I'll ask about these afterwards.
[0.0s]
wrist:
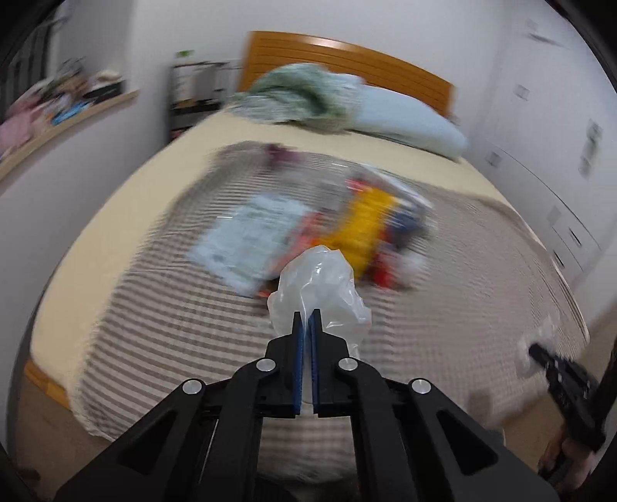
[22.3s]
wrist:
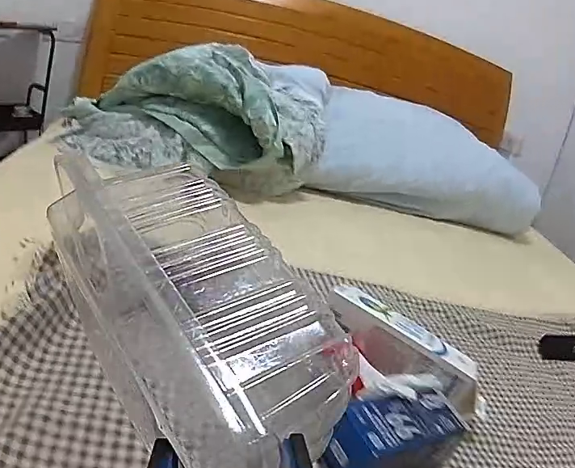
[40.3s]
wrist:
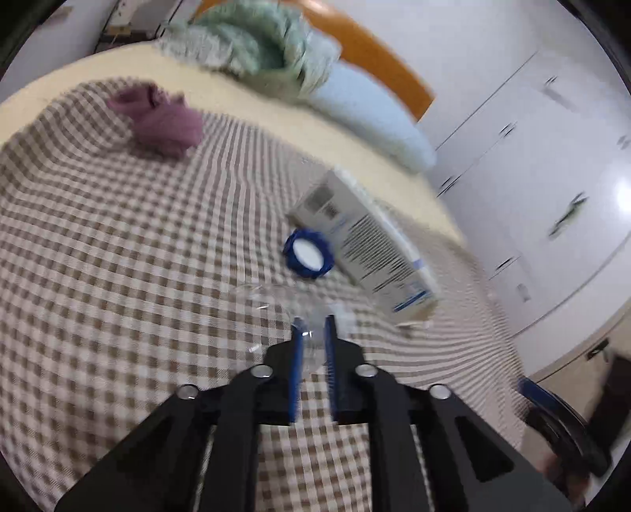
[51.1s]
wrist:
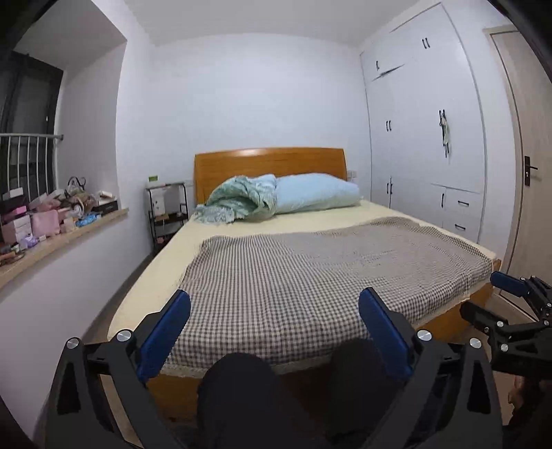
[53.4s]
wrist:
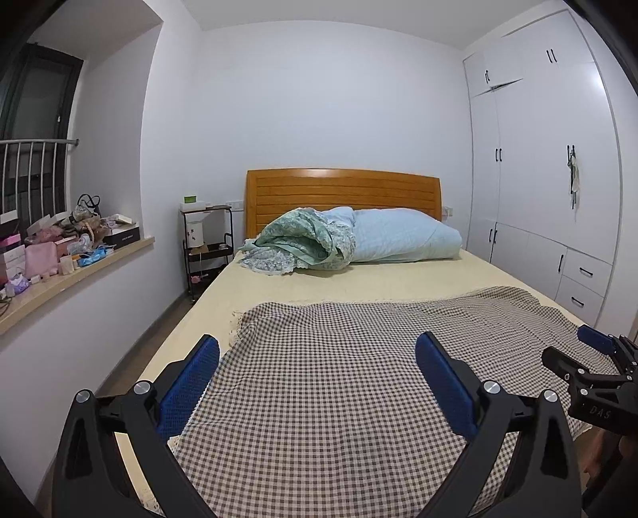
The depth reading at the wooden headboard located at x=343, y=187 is 78.3in.
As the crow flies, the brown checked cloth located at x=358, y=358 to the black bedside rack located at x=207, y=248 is 64.6in.
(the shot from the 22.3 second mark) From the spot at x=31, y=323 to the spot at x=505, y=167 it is 56.9in.
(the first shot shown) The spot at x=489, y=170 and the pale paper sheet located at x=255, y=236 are 89.4in apart.
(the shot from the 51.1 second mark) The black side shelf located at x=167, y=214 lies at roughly 82.1in from the camera.
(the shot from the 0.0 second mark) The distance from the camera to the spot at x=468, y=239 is 20.8in.
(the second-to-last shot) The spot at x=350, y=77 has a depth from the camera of 85.8in.
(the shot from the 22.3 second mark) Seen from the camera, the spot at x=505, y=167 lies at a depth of 58.6in.
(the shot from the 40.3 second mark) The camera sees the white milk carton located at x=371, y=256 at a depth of 10.2in.
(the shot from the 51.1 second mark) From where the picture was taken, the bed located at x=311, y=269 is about 30.2in away.
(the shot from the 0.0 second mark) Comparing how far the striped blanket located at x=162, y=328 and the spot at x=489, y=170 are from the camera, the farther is the spot at x=489, y=170.
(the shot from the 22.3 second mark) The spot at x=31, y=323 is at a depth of 17.6in.
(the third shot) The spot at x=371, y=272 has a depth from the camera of 10.5in.
